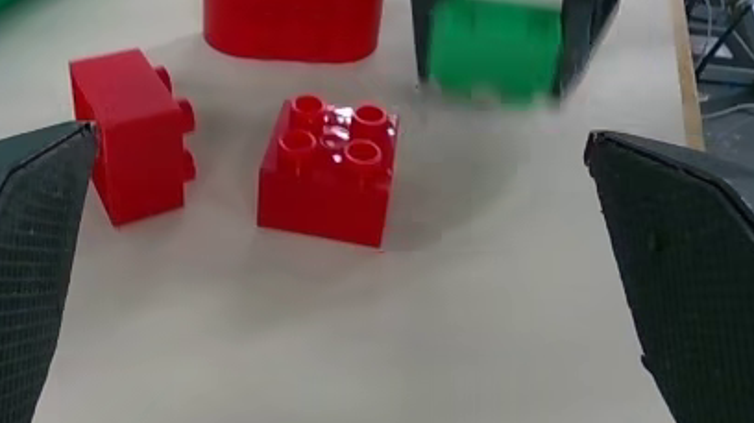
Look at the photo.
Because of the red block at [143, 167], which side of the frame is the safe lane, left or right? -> right
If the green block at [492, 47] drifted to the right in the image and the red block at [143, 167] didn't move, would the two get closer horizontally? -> no
